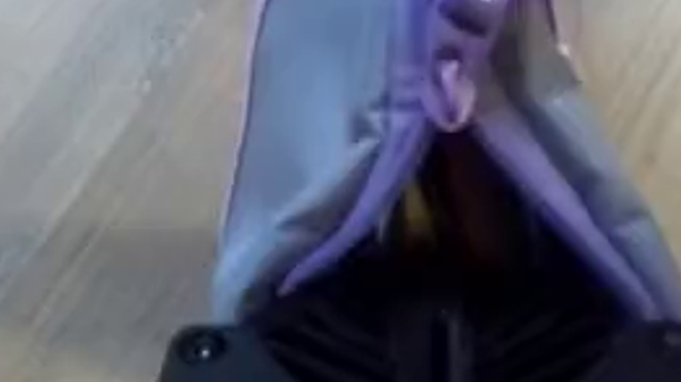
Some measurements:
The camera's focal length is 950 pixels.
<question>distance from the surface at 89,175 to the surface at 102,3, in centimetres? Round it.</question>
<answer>roughly 4 centimetres</answer>
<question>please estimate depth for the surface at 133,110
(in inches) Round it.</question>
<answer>Maybe 10 inches.</answer>
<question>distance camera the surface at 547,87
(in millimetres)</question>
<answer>The surface at 547,87 sits about 177 millimetres away.</answer>
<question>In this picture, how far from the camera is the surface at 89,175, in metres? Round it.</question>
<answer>Estimated at 0.25 metres.</answer>
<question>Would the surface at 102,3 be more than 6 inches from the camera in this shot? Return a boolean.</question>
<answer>true</answer>
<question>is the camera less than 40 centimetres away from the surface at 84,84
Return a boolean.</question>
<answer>true</answer>
